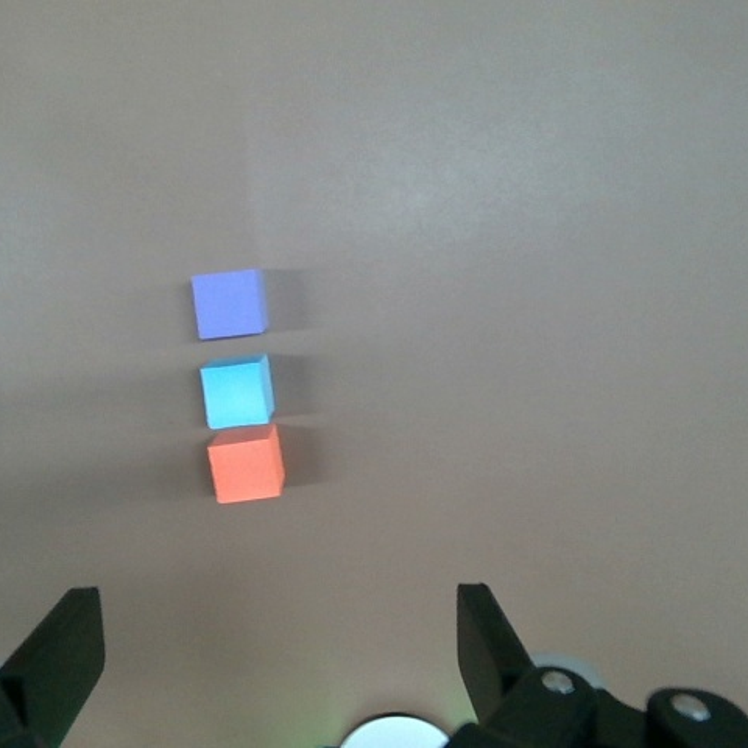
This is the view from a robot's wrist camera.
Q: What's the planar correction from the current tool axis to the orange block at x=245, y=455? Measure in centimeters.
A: Left 5.9cm and down 6.9cm.
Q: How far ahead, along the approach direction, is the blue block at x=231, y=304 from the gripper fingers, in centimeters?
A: Approx. 41.5cm.
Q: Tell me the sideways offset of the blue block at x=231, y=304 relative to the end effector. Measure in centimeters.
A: Left 6.8cm.
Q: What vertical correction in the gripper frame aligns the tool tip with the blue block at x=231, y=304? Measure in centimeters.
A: Up 8.0cm.
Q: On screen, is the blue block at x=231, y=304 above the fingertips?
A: Yes.
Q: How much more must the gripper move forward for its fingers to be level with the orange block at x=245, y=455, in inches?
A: Approx. 16.9in.
